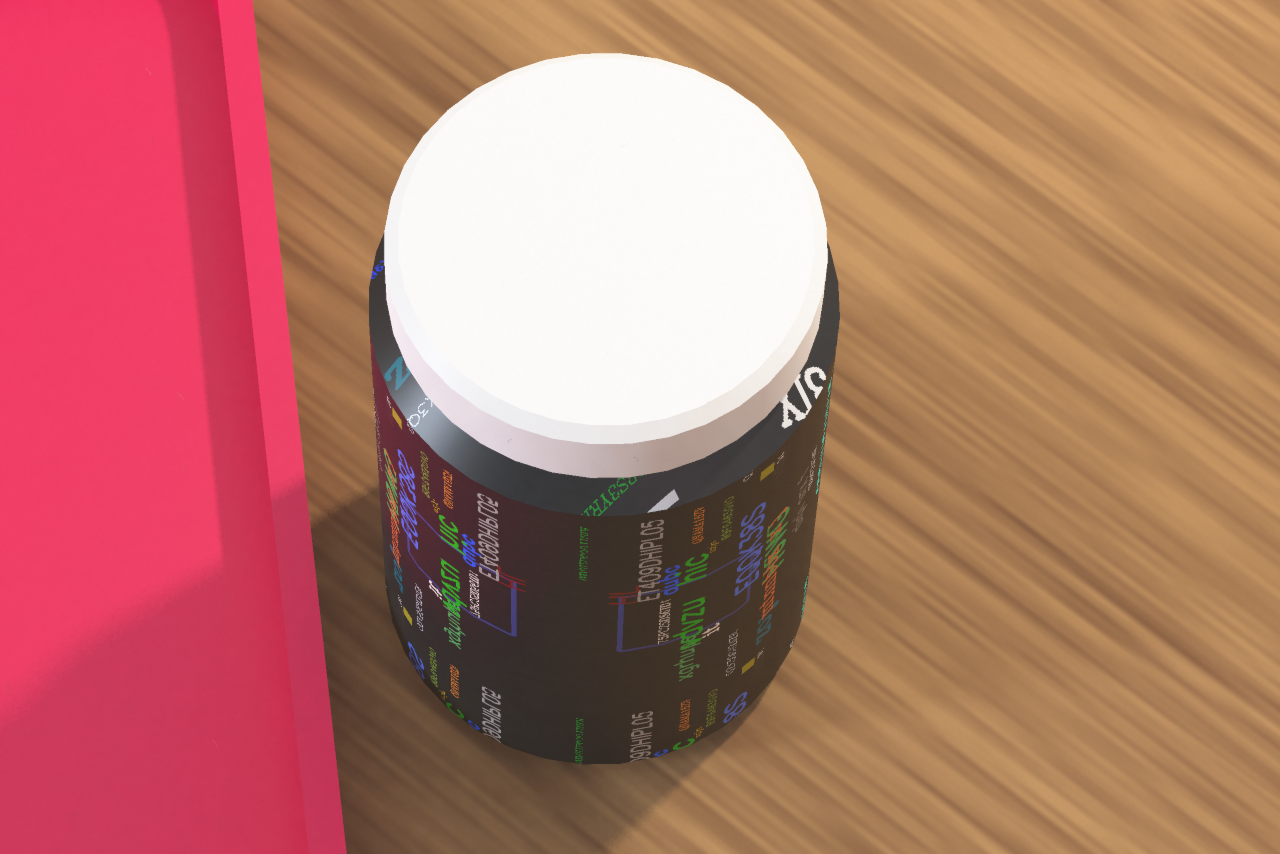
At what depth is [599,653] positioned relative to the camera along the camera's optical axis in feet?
2.501

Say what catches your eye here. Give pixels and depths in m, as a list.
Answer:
- jar [601, 404]: 0.703 m

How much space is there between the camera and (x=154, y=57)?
862 millimetres

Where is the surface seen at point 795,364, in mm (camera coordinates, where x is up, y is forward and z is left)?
(9, 715, -22)

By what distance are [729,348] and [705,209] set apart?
2.3 centimetres

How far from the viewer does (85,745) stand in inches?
31.70

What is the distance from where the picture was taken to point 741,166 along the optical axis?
2.365 feet

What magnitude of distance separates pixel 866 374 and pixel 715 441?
13.3 cm

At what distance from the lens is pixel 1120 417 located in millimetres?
838

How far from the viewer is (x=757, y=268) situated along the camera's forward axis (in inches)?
28.09

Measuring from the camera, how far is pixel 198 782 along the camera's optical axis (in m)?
0.803

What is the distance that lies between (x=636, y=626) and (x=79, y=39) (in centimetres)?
17.5

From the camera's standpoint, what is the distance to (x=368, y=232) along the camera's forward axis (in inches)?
33.51

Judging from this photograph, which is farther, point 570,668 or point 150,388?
point 150,388

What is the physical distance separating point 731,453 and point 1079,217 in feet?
0.507

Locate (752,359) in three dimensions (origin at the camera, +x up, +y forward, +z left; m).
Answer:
(0.010, 0.707, -0.016)

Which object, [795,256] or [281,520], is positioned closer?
[795,256]

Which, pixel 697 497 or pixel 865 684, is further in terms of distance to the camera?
pixel 865 684
